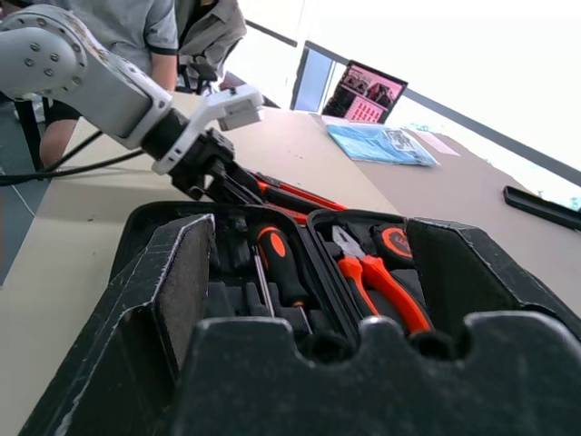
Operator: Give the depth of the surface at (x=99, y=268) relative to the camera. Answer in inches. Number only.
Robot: 10
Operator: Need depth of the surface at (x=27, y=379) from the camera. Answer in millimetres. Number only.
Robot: 192
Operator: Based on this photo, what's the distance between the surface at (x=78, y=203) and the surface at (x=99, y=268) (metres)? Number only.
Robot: 0.09
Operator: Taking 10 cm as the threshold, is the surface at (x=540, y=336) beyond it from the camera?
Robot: No
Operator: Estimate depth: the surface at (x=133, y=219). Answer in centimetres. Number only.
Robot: 27
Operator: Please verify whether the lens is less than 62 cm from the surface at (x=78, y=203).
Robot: Yes
